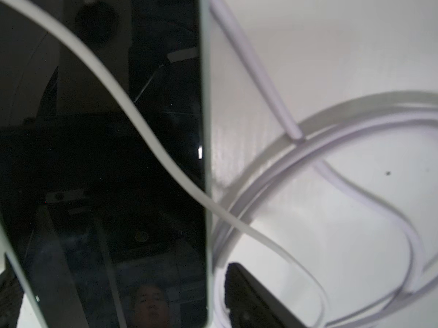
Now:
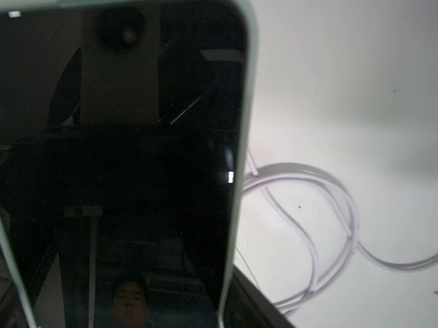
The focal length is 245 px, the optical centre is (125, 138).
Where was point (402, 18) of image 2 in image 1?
out of view
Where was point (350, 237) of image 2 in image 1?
out of view
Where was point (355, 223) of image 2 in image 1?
out of view
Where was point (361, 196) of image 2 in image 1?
out of view
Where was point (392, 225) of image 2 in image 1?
out of view
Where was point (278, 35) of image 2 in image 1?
out of view
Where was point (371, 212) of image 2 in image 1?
out of view
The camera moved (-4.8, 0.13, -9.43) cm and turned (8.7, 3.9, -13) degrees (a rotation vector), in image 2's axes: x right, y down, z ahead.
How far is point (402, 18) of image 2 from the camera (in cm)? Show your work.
Same point in image 1: out of view, so can't triangulate
Estimated depth: about 15.9 cm
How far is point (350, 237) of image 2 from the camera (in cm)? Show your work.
Same point in image 1: out of view, so can't triangulate
Estimated depth: about 20.9 cm
